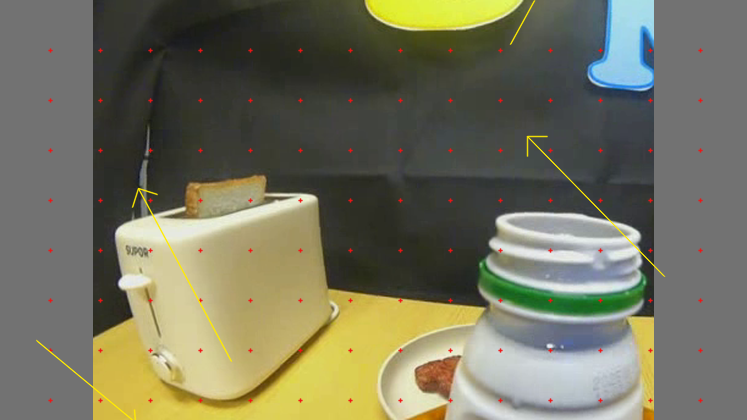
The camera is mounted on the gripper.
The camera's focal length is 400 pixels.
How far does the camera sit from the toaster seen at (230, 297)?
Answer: That's 11.8 inches.
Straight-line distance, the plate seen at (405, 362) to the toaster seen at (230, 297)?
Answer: I'd say 6.4 inches.
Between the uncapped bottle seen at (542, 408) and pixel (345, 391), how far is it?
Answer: ~11.5 inches
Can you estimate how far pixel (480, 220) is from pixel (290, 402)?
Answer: The distance is about 14.3 inches.
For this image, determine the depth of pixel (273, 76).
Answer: Depth: 25.4 inches.
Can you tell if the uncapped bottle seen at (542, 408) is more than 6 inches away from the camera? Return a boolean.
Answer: False
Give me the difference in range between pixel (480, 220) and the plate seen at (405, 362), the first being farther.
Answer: Around 8.1 inches, I think.
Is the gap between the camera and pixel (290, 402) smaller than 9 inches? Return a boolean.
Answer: False
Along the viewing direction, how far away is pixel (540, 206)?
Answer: The depth is 20.0 inches.
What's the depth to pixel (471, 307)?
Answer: It's about 20.0 inches away.
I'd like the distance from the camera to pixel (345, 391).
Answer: Somewhere near 12.9 inches.
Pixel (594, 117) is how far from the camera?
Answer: It's about 18.7 inches away.
